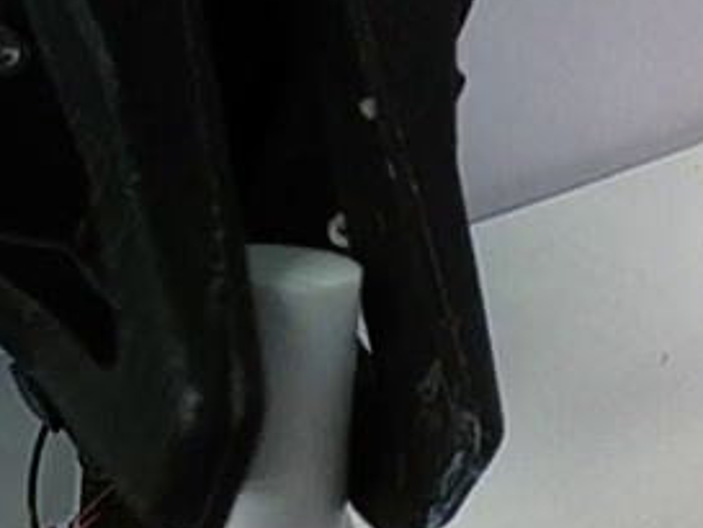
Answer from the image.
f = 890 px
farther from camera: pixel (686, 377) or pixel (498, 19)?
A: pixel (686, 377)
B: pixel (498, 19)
B
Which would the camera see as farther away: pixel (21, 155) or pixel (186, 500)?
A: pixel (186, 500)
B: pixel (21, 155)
B
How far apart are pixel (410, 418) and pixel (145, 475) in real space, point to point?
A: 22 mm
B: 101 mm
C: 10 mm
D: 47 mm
A
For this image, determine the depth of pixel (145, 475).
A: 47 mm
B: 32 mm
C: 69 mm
C
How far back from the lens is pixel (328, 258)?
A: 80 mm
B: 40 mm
A
